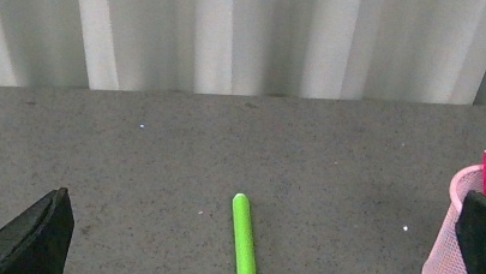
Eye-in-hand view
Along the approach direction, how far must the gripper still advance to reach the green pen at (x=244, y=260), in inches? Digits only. 8.2
